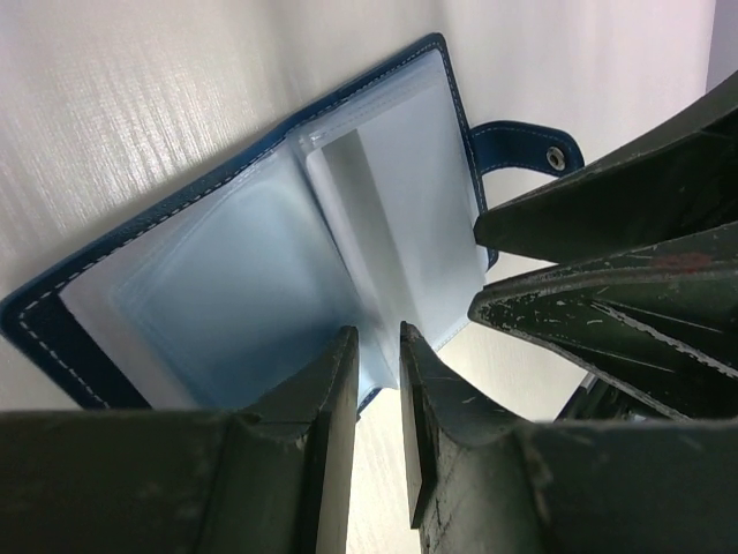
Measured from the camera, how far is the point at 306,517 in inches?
2.42

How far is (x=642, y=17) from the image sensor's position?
309 mm

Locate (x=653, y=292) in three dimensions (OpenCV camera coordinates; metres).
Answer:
(0.074, 0.004, 0.118)

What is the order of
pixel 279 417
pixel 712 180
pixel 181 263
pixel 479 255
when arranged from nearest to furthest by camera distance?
pixel 279 417
pixel 181 263
pixel 712 180
pixel 479 255

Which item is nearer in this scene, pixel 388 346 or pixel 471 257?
pixel 388 346

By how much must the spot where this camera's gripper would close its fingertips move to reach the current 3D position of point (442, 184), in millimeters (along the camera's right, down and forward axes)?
(24, -53, 15)

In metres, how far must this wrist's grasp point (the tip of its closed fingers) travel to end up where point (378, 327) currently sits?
0.009

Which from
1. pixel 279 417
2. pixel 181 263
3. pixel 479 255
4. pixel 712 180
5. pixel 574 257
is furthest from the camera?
pixel 479 255

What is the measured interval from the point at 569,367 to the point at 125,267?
0.310 meters

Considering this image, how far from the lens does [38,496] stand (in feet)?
0.101

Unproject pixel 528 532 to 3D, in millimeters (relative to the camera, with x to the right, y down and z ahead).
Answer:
(10, 17, 30)

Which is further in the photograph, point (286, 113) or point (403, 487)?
point (403, 487)

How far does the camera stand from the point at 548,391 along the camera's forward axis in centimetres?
30.8

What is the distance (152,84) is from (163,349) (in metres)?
0.062

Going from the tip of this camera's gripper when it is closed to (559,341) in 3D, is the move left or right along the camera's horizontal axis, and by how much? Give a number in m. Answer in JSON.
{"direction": "right", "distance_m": 0.056}

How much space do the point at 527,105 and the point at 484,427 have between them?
7.61 inches

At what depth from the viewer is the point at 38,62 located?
0.086 meters

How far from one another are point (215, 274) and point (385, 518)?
0.142 m

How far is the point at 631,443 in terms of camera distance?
0.032 m

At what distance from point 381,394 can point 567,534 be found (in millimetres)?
153

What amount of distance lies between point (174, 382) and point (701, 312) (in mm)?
139

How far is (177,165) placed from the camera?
0.108m

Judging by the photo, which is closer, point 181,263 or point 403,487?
point 181,263

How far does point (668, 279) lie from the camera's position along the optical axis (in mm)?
112

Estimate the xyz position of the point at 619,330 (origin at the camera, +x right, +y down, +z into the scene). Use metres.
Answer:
(0.071, 0.015, 0.130)

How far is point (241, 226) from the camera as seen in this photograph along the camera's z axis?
4.74 inches

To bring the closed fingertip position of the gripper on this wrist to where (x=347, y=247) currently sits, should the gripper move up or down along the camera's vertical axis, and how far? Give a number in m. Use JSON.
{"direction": "up", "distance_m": 0.029}
